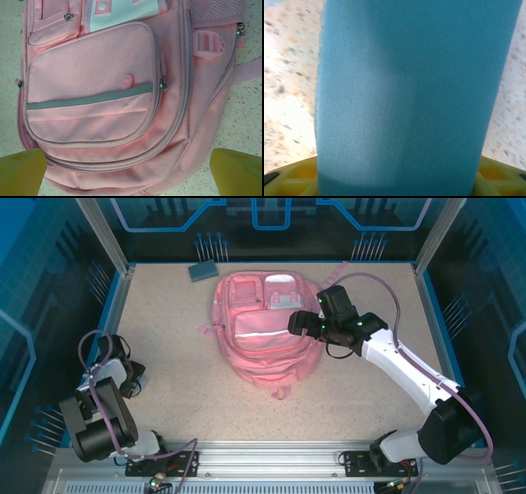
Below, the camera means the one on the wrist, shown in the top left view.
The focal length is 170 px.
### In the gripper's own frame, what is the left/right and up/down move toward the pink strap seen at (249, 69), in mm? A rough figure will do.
170 millimeters to the right / 1 millimeter up

